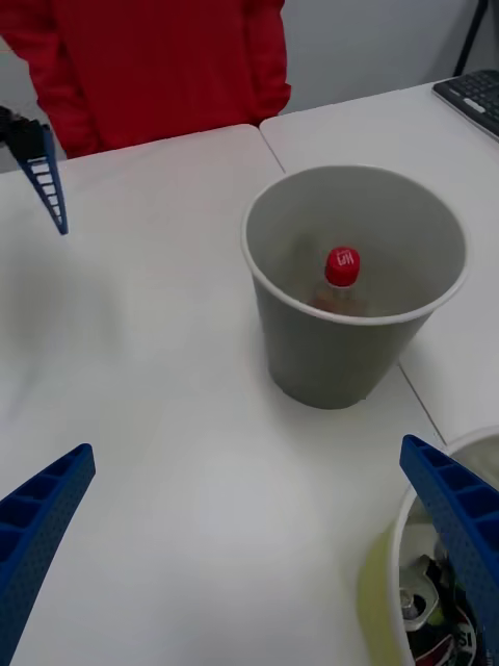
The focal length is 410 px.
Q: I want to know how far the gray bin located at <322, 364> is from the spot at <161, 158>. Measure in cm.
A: 61.8 centimetres
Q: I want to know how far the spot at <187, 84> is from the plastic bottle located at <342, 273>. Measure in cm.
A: 65.6 centimetres
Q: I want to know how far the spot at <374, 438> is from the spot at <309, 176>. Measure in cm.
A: 31.6 centimetres
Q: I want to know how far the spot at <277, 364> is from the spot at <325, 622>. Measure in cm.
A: 26.7 centimetres
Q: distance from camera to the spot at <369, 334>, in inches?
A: 13.0 inches
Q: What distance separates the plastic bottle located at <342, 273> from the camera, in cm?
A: 37.2 centimetres
